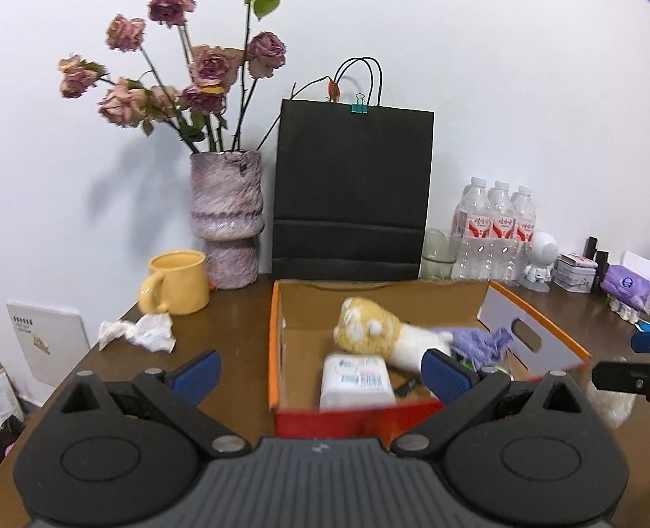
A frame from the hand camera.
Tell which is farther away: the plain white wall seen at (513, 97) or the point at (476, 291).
The plain white wall seen at (513, 97).
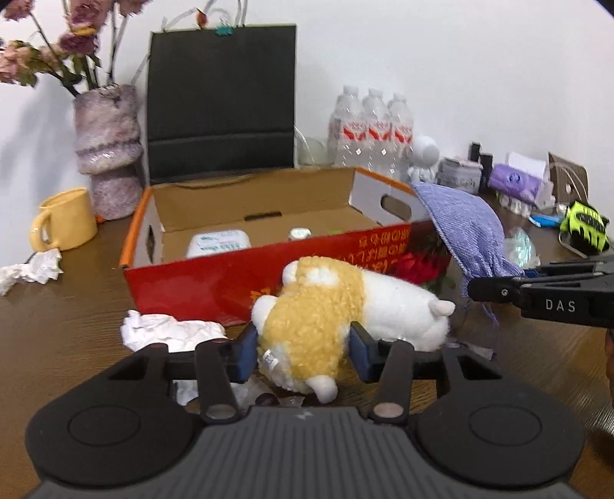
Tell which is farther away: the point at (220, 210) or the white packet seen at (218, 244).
The point at (220, 210).
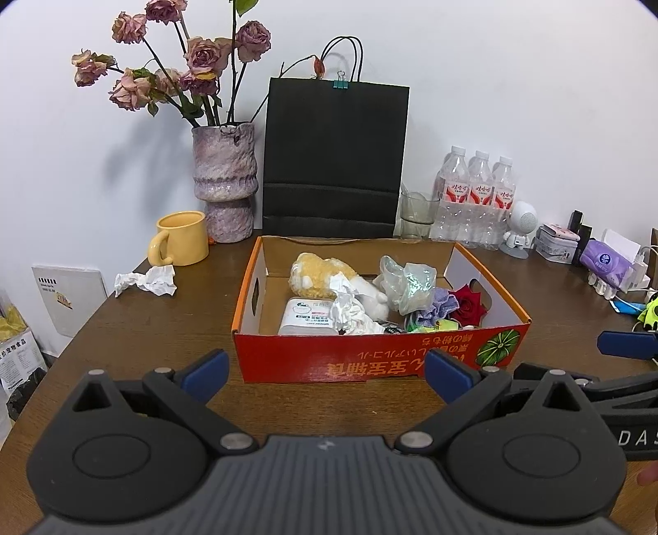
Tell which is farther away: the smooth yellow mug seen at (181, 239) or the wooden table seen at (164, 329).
The smooth yellow mug.
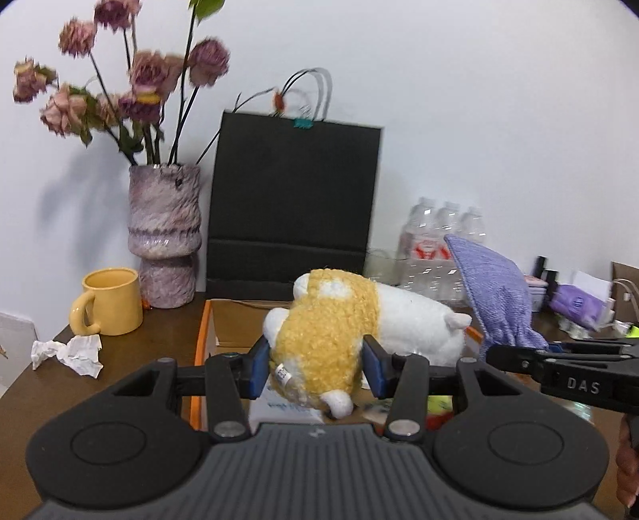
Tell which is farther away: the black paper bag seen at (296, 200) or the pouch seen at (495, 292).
The black paper bag.
